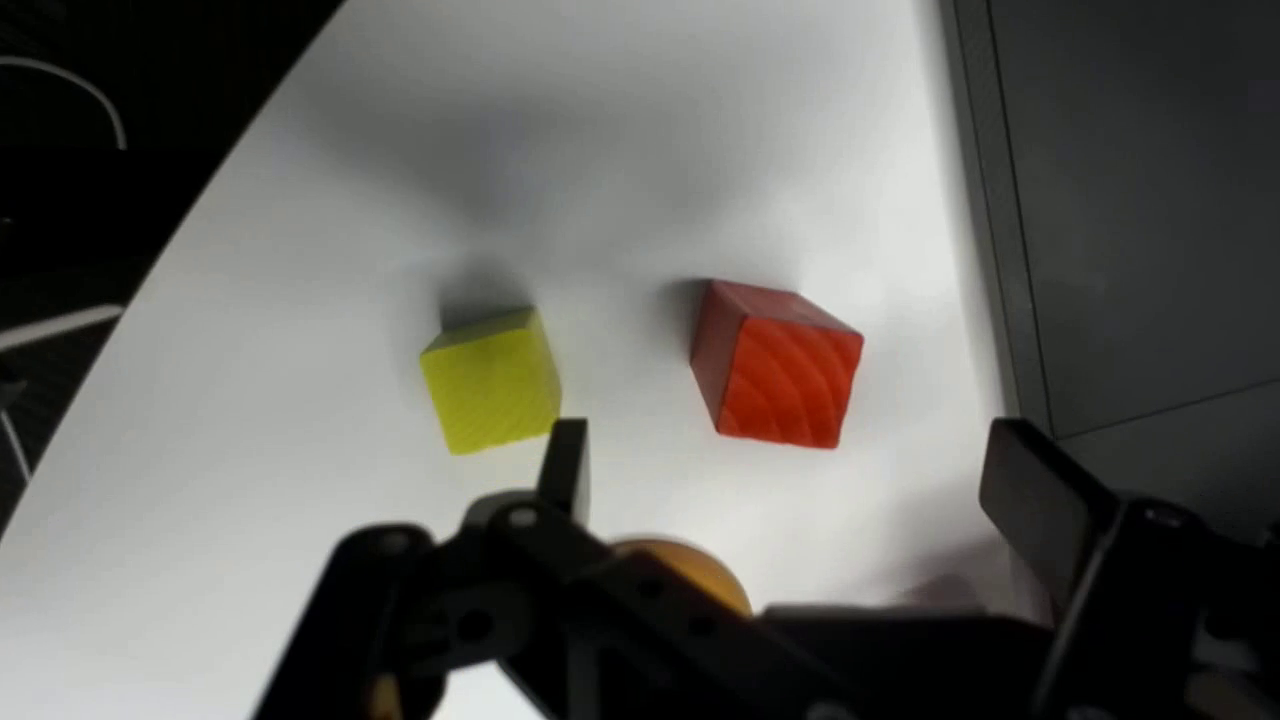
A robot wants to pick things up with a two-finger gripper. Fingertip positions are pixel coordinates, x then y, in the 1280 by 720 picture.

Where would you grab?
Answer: [[412, 391], [588, 349]]

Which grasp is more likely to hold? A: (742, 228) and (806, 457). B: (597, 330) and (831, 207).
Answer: A

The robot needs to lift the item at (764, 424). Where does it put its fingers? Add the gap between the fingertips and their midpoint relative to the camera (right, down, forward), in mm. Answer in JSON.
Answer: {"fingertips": [[709, 202], [797, 489]], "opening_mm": 83, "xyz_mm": [29, -2, 193]}

